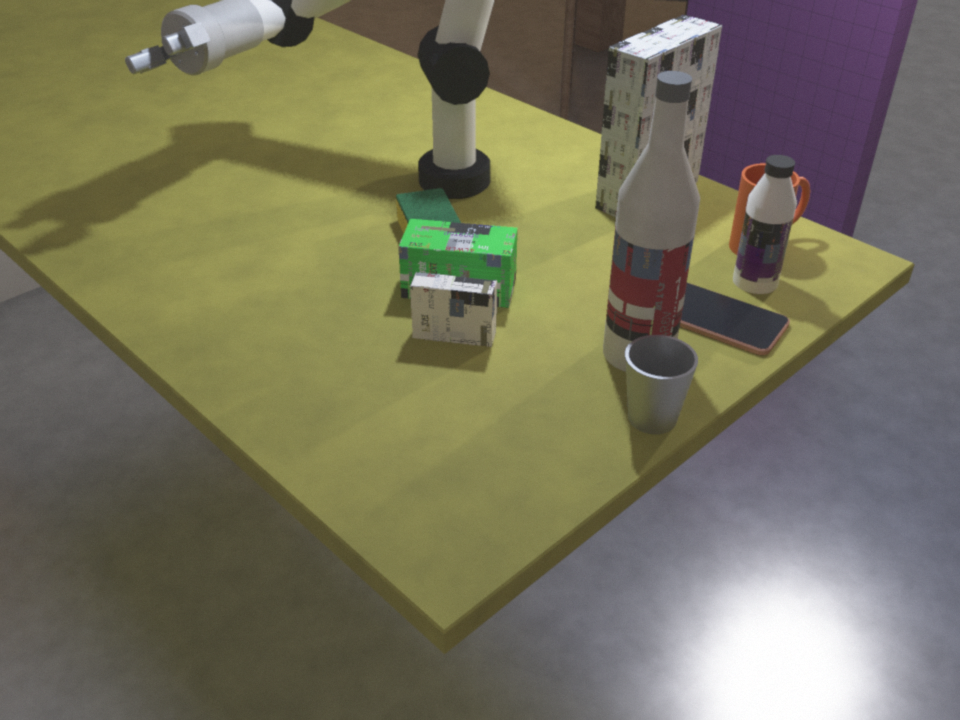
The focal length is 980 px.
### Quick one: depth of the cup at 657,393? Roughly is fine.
From the viewpoint of this photo, the cup at 657,393 is 0.89 meters away.

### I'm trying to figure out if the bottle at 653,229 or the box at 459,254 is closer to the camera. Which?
The bottle at 653,229 and the box at 459,254 differ in depth, and the closer of them is the bottle.

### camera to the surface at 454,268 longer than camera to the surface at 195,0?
No

